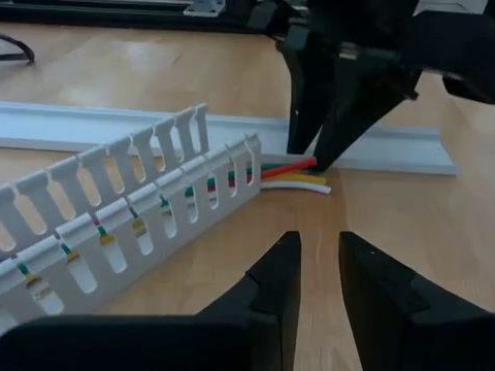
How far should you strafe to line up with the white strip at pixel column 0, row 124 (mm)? left 243
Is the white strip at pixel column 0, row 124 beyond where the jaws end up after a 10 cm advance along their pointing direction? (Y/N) Y
